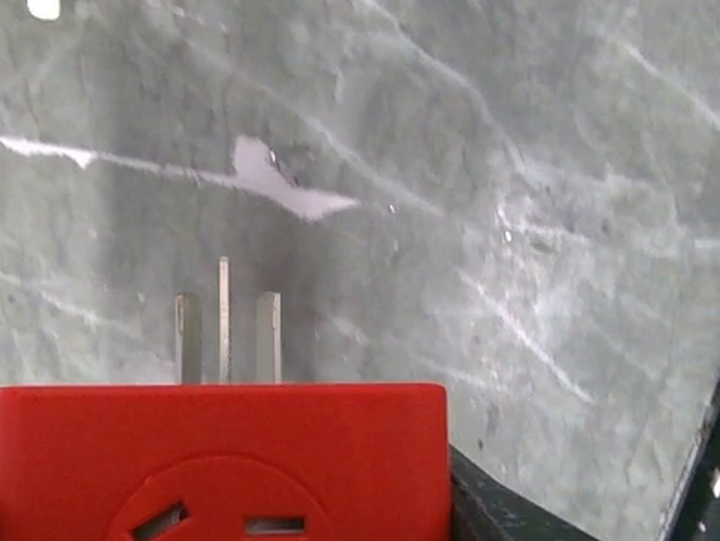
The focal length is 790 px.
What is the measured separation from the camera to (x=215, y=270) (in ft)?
0.648

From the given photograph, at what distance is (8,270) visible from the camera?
0.193 meters

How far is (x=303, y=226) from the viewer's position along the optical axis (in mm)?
197

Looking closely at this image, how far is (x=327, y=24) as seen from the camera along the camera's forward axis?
187mm

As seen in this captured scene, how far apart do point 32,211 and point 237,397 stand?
0.114 meters

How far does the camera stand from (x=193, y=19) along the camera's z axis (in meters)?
0.184

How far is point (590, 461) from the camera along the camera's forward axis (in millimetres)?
218

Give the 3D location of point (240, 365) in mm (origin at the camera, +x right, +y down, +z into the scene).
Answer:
(-31, 25, 204)

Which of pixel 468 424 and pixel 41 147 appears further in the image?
pixel 468 424

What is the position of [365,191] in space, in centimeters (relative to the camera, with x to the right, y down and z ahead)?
(0.1, -1.9, 19.6)

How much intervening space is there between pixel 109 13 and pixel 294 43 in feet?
0.141

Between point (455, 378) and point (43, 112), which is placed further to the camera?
point (455, 378)

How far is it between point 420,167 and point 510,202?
0.078 feet

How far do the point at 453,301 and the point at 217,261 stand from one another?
6.1cm

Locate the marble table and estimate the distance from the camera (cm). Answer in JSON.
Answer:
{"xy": [596, 116], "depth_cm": 19.7}

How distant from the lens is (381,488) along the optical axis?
0.339 ft

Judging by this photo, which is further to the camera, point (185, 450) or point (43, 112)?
point (43, 112)

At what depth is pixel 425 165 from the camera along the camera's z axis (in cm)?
19.6
